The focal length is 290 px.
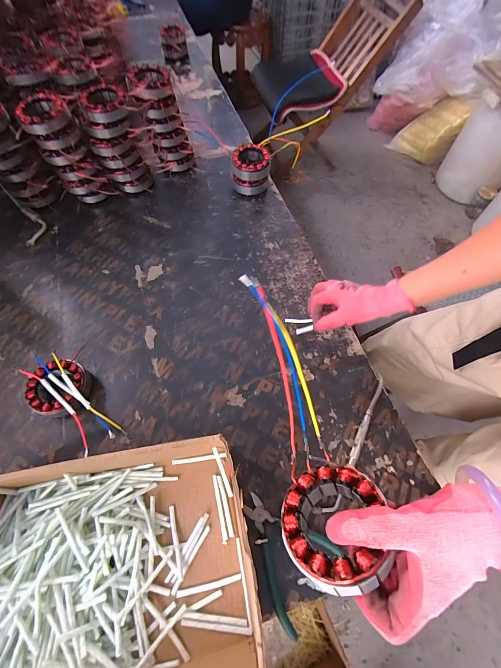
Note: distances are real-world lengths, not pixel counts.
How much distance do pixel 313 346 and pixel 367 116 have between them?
5.889 ft

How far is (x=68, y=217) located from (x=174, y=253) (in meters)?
0.266

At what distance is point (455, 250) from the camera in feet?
1.211

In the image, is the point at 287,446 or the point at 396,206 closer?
the point at 287,446

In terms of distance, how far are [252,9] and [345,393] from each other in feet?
6.685

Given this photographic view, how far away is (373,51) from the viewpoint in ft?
3.634

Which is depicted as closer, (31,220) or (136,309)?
(136,309)

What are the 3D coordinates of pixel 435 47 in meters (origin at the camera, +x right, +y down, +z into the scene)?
(0.844, -1.309, 1.313)

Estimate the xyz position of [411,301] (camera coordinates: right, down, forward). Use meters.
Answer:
(0.228, -0.046, 0.406)

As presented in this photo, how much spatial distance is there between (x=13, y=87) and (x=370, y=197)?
139.6 centimetres

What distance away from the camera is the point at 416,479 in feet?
1.390

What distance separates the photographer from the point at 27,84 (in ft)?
1.921

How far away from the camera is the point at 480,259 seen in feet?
1.150

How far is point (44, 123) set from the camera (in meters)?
0.507

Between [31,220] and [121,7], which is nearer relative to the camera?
[31,220]

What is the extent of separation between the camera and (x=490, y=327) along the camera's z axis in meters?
0.446

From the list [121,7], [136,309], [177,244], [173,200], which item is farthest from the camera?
[121,7]

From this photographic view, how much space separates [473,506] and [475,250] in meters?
0.294

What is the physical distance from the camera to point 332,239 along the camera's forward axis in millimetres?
1352

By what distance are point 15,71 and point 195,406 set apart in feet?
2.547

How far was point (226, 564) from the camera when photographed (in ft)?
1.213

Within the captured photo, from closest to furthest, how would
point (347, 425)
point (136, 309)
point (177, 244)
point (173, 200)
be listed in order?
point (347, 425), point (136, 309), point (177, 244), point (173, 200)

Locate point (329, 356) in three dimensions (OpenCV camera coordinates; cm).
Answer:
(13.9, 4.0, 50.9)
